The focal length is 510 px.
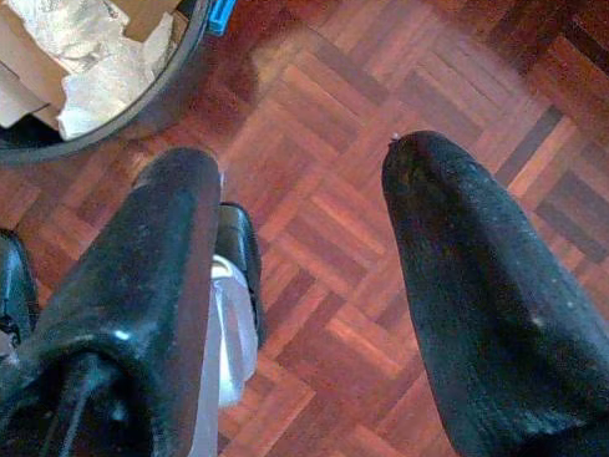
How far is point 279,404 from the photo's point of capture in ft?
2.13

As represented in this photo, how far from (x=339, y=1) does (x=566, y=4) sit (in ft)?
0.93

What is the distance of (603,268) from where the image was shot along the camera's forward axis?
2.190ft

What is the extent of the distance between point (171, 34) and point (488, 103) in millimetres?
397

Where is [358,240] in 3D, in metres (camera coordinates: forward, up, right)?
(0.633, -0.015, 0.066)

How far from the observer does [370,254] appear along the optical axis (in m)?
0.64

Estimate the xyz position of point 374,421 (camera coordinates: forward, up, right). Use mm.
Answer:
(657, -251, 89)

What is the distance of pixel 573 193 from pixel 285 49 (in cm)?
41.3

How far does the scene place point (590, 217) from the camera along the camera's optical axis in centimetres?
65.7

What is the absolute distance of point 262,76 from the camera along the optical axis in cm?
60.3

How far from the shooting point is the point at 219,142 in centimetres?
61.0

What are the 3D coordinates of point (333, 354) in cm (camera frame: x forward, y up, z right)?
(64.6, -16.1, 3.5)

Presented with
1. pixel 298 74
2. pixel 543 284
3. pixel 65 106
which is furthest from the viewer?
pixel 298 74

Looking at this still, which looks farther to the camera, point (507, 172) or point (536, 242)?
point (507, 172)

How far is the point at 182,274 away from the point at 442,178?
41 millimetres

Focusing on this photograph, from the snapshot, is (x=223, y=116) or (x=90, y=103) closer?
(x=90, y=103)

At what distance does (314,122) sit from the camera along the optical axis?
0.61 m

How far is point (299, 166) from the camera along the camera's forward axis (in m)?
0.62

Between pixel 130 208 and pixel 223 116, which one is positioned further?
pixel 223 116

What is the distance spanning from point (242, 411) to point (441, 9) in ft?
1.85

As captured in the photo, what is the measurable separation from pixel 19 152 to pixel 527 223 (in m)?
0.37

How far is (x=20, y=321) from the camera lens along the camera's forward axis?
58.6cm

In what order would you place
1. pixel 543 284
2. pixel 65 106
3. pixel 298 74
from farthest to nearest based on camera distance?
pixel 298 74 > pixel 65 106 > pixel 543 284
